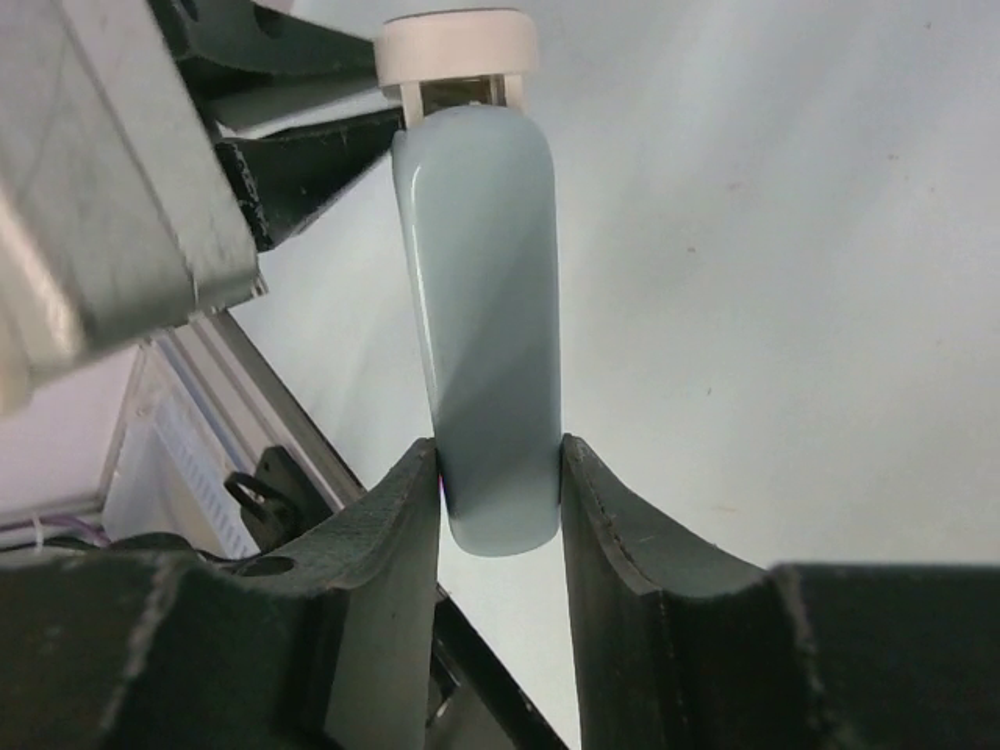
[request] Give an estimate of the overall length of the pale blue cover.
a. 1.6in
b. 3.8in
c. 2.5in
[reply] b
